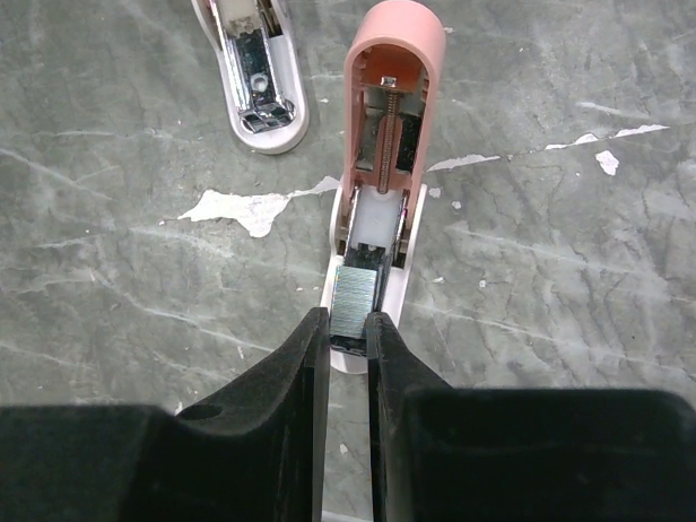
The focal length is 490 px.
From the viewpoint of this photo, the surface at (434, 69) is 107 millimetres away.
Between the open stapler at (393, 60) and the surface at (377, 301), the greater distance from the camera belongs to the surface at (377, 301).
A string stretched from the open stapler at (393, 60) to the short silvery staple strip at (354, 298) would measure 75 millimetres.
